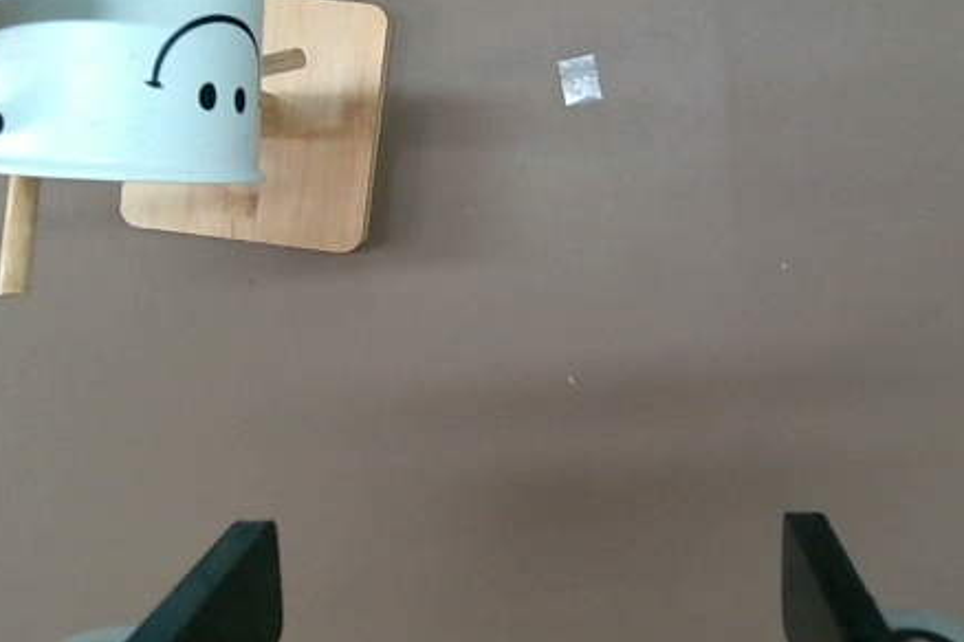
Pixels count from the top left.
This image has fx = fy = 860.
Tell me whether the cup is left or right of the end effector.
Left

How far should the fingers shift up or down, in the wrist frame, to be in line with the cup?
Up by 10.2 centimeters

